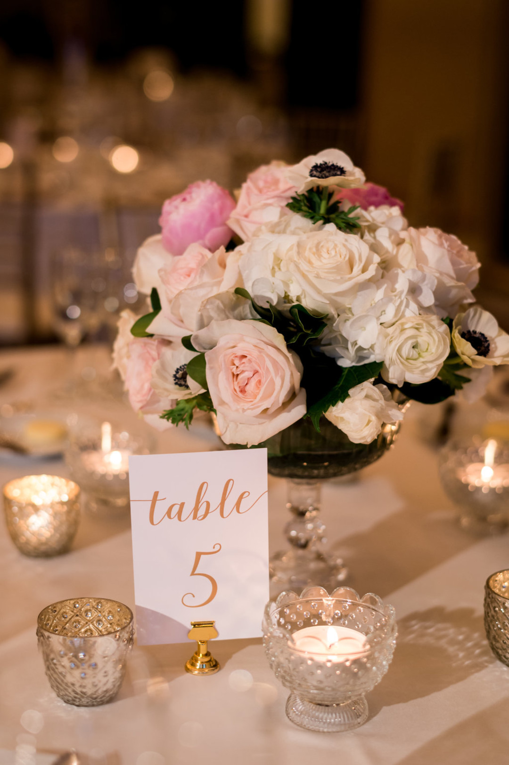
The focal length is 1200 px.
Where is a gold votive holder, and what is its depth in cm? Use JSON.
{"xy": [86, 648], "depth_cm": 92.6}
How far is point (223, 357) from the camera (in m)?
0.974
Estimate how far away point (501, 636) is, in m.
1.003
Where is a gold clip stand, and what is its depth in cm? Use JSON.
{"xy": [201, 651], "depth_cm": 101.4}
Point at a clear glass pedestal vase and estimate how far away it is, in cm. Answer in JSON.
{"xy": [305, 497], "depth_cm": 119.4}
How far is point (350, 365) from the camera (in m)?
1.020
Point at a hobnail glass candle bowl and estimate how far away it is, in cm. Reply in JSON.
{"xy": [328, 674], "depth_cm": 91.0}
